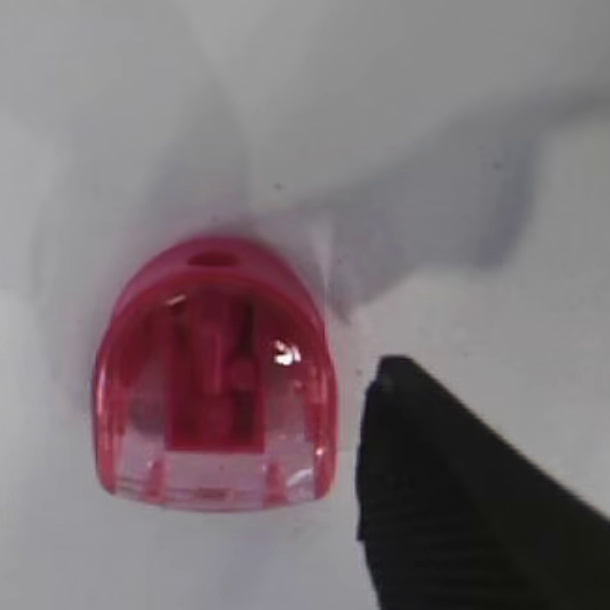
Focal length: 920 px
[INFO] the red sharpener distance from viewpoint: 13 centimeters
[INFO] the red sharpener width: 4 centimeters
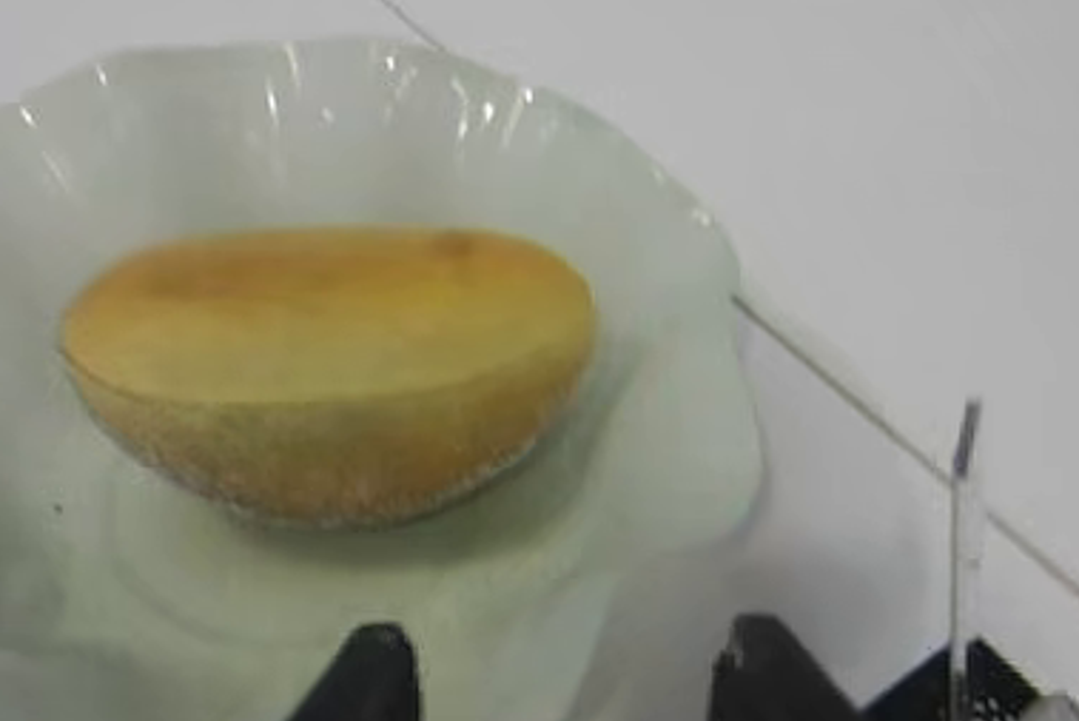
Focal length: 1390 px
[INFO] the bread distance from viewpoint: 30 centimeters
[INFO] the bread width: 7 centimeters
